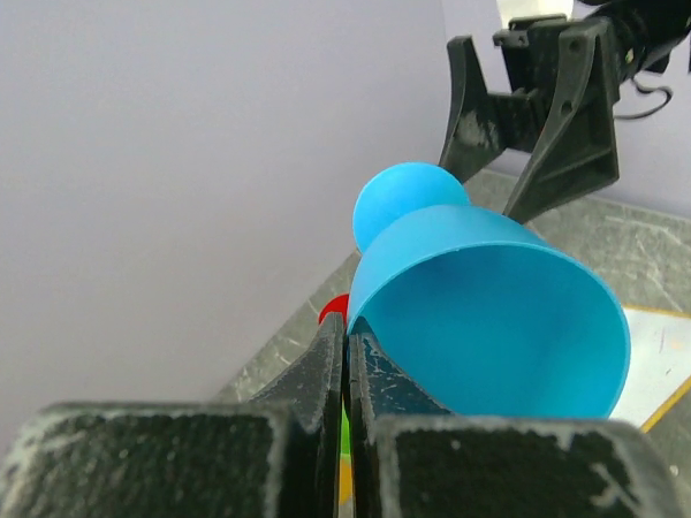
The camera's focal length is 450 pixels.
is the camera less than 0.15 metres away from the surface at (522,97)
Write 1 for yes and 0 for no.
0
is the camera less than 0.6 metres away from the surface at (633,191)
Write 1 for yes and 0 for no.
0
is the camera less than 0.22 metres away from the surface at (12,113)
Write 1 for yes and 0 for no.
0
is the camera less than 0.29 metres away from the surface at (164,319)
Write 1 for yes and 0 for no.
0
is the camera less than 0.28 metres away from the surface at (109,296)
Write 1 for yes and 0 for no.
0
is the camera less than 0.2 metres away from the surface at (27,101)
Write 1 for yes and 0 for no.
0
